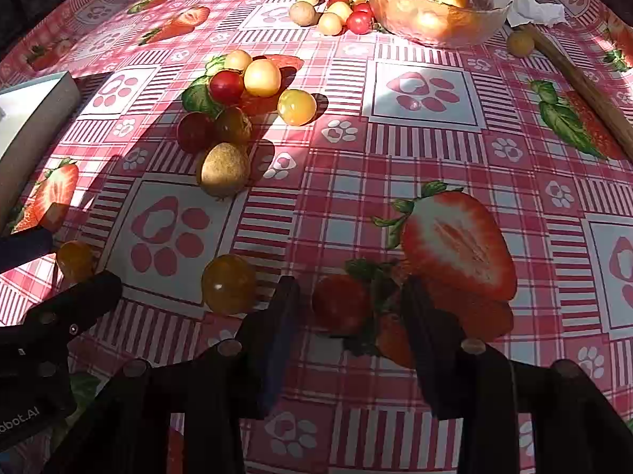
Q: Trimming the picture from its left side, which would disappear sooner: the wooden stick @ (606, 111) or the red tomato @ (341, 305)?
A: the red tomato
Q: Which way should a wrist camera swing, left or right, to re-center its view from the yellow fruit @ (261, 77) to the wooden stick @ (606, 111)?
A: right
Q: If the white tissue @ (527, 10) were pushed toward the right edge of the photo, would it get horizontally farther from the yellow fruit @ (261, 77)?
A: yes
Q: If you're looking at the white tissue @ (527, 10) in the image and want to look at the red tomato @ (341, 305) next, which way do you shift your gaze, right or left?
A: left
